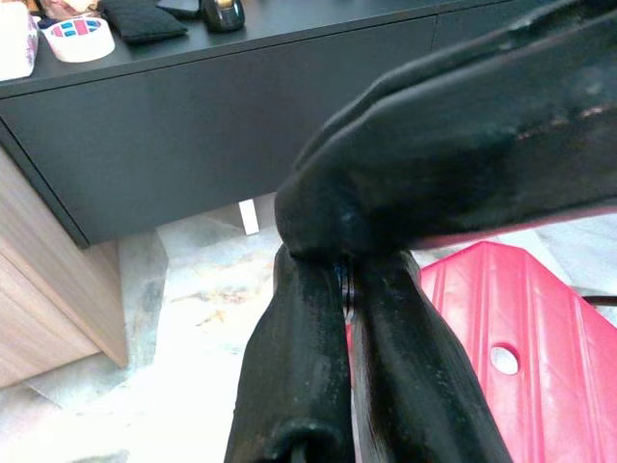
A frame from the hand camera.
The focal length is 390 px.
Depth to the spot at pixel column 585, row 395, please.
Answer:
0.369 m
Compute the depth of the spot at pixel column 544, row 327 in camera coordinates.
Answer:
0.419 m
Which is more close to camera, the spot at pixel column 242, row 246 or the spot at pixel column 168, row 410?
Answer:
the spot at pixel column 168, row 410
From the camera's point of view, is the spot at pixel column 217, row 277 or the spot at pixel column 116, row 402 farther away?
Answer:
the spot at pixel column 217, row 277
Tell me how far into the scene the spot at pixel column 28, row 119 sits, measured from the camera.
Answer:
0.604 m
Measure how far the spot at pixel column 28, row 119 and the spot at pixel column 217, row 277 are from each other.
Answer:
0.550 m
